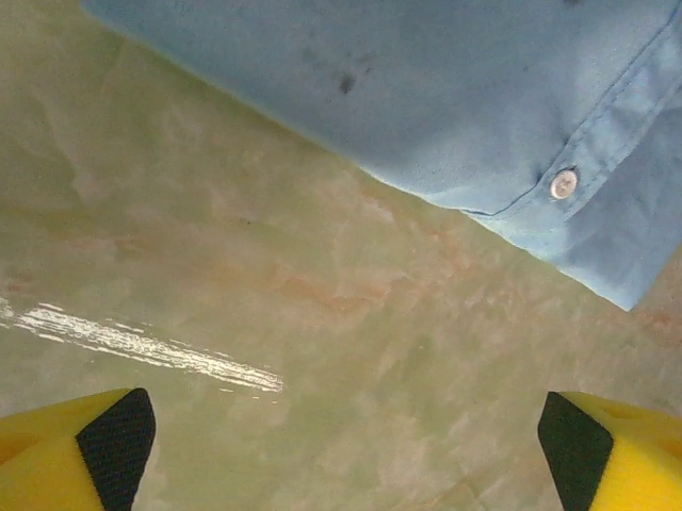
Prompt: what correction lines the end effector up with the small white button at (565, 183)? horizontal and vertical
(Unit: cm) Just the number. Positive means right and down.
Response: (8.4, -1.8)

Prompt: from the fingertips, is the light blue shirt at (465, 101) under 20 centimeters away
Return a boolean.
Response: True

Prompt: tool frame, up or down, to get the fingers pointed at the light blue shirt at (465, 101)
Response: up

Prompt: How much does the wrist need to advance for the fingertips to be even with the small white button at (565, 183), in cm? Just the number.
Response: 8.7

